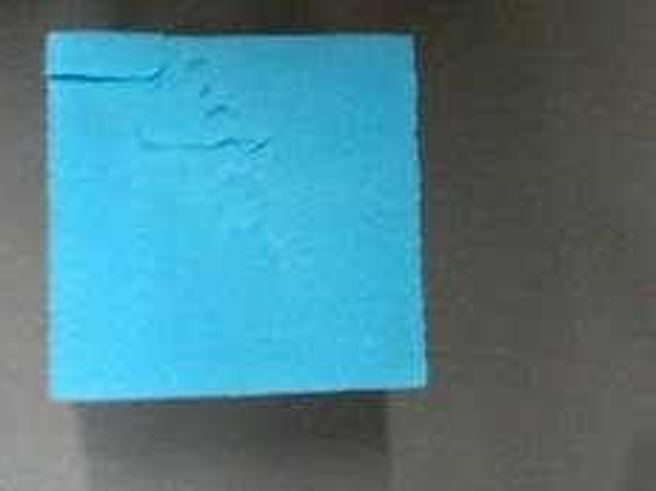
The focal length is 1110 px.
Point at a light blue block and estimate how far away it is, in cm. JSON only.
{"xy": [235, 212], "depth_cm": 18.1}
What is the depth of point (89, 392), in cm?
17.7
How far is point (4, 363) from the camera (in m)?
0.235
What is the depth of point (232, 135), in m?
0.182
